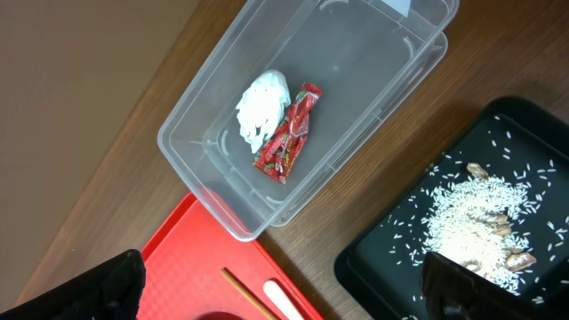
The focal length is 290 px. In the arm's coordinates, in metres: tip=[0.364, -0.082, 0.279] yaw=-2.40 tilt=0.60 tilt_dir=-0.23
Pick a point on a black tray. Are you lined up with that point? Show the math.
Black tray: at (373, 259)
Where the gripper would land if lowered vertically: (365, 199)
Offset right in the image ~ 0.010 m
Offset up in the image ~ -0.073 m
Image right, in the arm's axes = (cos(yaw), sin(yaw)) = (cos(-2.40), sin(-2.40)) = (-0.737, -0.675)
Image up, in the arm's axes = (-sin(yaw), cos(yaw)) = (0.675, -0.737)
Move = offset right * image right + offset up * image up = 0.010 * (-0.737, -0.675) + (-0.073) * (0.675, -0.737) = (-0.057, 0.047) m
Goal = tip + move = (0.364, -0.082) + (-0.057, 0.047) = (0.307, -0.035) m
Length of the move = sqrt((-0.057)**2 + 0.047**2) = 0.074 m
Lined up (within 0.02 m)? 0.074 >= 0.02, so no
